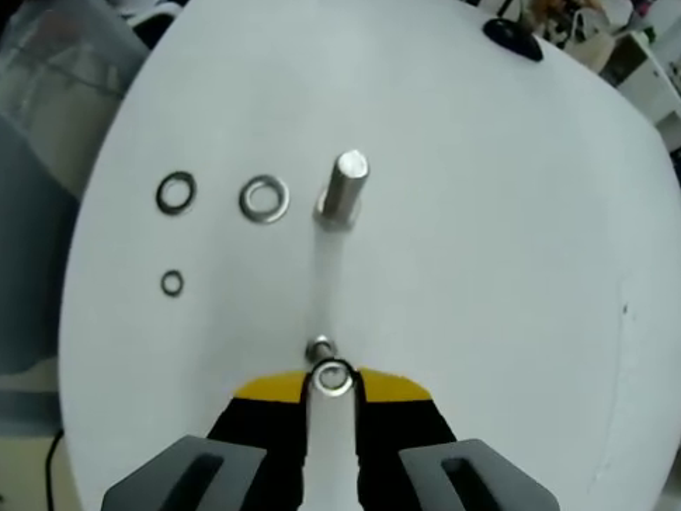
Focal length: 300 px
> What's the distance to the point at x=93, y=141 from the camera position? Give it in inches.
9.8 inches
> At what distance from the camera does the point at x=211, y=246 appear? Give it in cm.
18.8 centimeters
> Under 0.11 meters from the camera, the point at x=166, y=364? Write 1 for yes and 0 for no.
0
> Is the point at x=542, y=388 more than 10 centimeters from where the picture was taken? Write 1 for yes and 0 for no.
1
